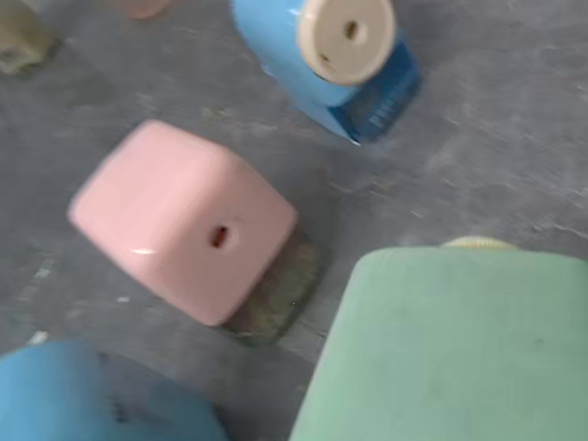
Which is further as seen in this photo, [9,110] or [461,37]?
[9,110]

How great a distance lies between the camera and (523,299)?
8.9 cm

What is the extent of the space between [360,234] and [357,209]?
14 millimetres

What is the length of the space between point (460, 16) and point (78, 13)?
434mm

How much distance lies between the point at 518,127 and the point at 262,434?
16.3 cm

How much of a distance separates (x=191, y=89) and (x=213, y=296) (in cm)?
22.4

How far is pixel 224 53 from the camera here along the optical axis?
43.7cm

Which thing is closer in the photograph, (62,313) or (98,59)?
(62,313)

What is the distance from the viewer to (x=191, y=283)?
0.24m

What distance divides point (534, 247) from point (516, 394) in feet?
0.52

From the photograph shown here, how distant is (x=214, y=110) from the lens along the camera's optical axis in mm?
403

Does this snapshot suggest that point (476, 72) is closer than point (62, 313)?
Yes

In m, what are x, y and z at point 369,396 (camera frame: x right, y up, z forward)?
(0.011, -0.022, 0.080)

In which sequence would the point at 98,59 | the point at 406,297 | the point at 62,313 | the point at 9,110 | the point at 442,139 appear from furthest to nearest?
1. the point at 9,110
2. the point at 98,59
3. the point at 62,313
4. the point at 442,139
5. the point at 406,297

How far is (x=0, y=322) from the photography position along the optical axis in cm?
40.4

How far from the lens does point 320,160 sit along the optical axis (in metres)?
0.32

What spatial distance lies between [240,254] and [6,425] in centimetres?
8.2

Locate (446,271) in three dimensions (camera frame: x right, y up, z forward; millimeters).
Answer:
(26, -8, 96)

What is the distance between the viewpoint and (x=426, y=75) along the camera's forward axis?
0.31 m

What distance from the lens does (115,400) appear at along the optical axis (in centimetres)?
21.9

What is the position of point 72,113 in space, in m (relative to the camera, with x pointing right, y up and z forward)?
(-0.161, 0.081, 0.510)

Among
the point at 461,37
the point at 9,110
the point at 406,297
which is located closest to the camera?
the point at 406,297

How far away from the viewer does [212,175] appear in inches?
9.05
